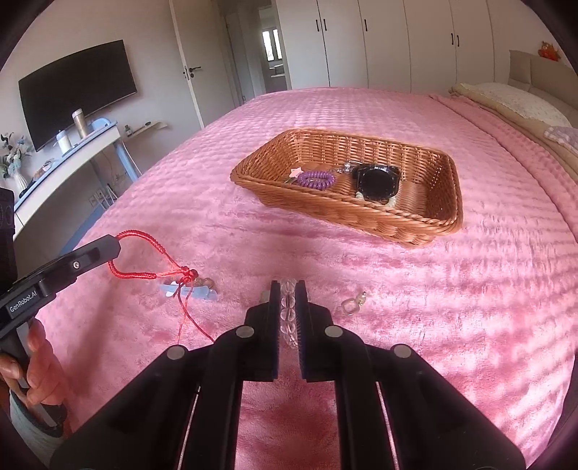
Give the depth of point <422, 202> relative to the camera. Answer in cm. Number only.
26.6
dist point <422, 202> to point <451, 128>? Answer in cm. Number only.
51.4
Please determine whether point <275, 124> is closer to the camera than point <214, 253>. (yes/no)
No
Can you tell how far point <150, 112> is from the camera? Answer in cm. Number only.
143.7
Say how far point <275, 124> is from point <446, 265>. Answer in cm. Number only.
59.1
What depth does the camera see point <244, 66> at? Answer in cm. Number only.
299.0
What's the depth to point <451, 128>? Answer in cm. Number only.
51.1
